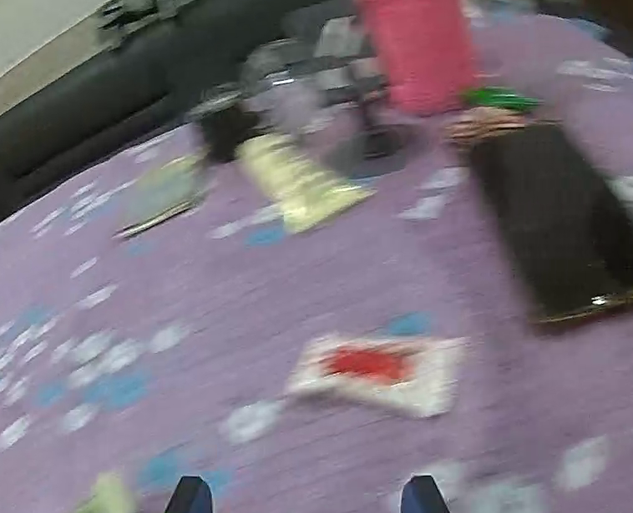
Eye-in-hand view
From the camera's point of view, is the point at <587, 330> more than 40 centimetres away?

no

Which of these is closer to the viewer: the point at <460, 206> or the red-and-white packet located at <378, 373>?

the red-and-white packet located at <378, 373>

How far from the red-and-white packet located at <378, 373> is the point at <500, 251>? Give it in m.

0.096 metres

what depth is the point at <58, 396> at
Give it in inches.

12.0 inches

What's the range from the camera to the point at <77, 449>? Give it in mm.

261 millimetres

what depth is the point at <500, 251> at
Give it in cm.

25.7 centimetres

